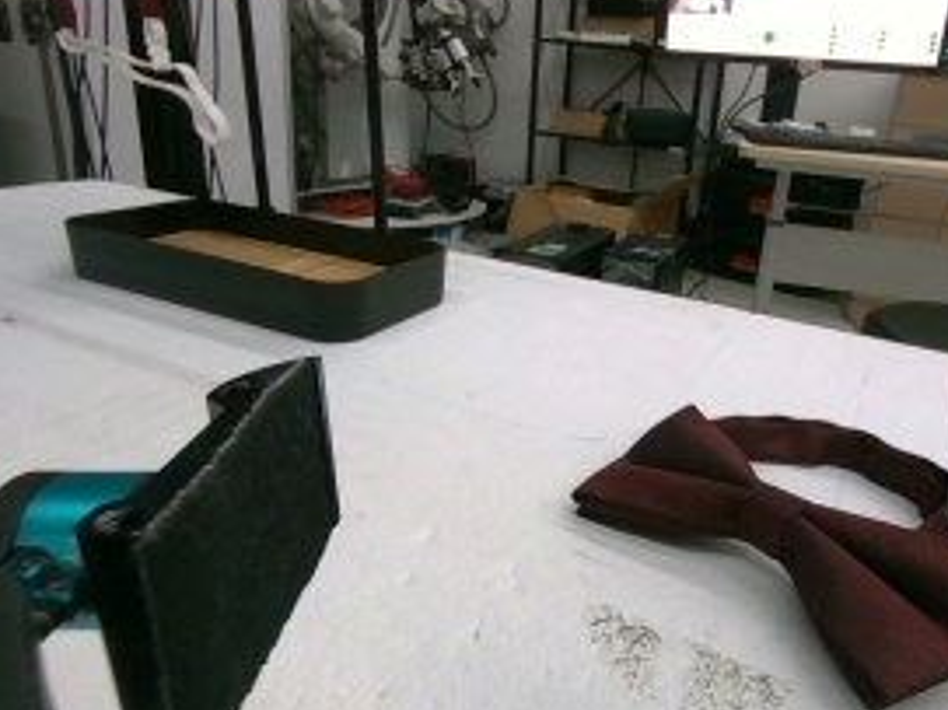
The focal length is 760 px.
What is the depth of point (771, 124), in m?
1.77
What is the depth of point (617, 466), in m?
0.24
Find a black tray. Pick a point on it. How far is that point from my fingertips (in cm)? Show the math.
Where the fingertips would meet: pixel (623, 410), depth ≈ 11.2 cm
Black tray: pixel (257, 271), depth ≈ 35.8 cm
Ahead = object depth - fingertip depth = 35.8 - 11.2 = 24.6 cm
Right of the fingertips ≈ -15.3 cm
Down from the fingertips ≈ -5.1 cm
Distance = √(ahead² + right² + down²) = √(24.6² + (-15.3)² + (-5.1)²) = 29.4 cm
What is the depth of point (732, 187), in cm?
277.3
